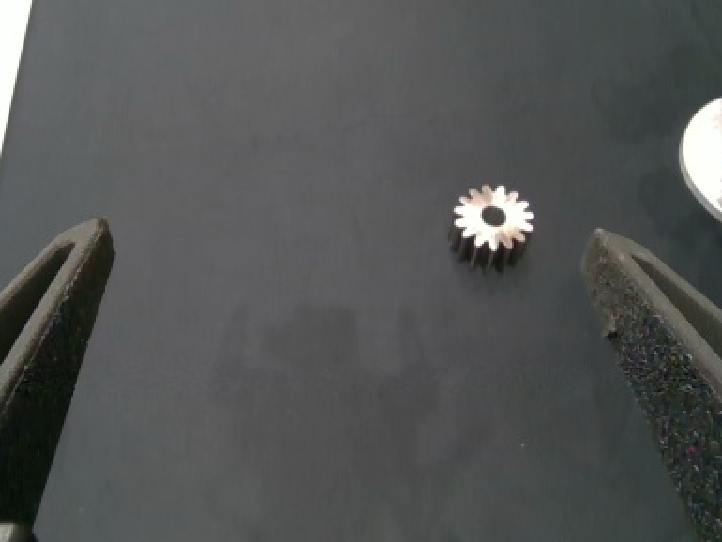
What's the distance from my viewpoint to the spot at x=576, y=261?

42.4 cm

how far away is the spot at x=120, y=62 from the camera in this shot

52.3 cm

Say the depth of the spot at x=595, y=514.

34.6 cm

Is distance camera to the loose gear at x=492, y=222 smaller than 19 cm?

nope

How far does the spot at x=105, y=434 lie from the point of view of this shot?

36.3 cm

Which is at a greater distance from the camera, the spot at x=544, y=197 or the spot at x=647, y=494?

the spot at x=544, y=197

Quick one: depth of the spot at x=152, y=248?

42.8 cm

